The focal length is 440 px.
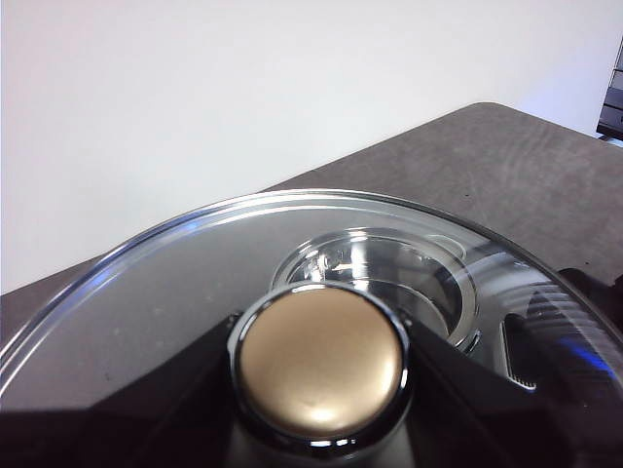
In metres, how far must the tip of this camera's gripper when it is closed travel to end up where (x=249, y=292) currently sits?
0.07

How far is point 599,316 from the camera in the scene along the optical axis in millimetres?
164

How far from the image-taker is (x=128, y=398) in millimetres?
83

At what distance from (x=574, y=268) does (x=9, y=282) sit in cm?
91.7

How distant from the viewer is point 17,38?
0.58 m

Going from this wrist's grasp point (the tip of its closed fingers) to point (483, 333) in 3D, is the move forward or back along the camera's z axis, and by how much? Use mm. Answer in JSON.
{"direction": "forward", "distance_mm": 55}

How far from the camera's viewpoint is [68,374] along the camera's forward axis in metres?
0.16

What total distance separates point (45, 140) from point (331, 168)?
539 millimetres

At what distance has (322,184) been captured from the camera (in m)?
0.93

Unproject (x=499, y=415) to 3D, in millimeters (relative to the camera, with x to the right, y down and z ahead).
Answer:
(29, 29, 72)

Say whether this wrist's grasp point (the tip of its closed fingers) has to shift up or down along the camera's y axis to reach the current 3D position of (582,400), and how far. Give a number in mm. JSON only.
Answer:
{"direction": "down", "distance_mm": 27}

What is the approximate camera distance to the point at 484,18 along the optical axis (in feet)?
3.35

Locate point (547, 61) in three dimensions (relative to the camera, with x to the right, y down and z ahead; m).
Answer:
(0.638, -0.481, 1.237)

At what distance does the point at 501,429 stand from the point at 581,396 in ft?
0.35

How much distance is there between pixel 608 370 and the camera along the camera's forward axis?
0.501 feet

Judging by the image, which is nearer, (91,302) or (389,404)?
(389,404)

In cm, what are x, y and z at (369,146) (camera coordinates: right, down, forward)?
(12.0, -20.7, 104.3)

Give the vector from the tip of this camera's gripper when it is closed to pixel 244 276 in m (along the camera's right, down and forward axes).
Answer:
(-0.034, -0.011, 0.072)

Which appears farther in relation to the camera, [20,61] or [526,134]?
[526,134]

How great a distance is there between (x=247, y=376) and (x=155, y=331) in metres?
0.10

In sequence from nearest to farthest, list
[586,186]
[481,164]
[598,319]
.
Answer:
[598,319] < [586,186] < [481,164]

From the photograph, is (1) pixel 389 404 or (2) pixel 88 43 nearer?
(1) pixel 389 404

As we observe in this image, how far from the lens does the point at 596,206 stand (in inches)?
30.94

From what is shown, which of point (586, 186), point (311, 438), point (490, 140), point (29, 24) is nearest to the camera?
point (311, 438)

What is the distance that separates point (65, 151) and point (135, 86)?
0.492ft

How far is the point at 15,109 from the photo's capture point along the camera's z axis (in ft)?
2.06

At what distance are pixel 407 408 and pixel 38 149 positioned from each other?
29.28 inches
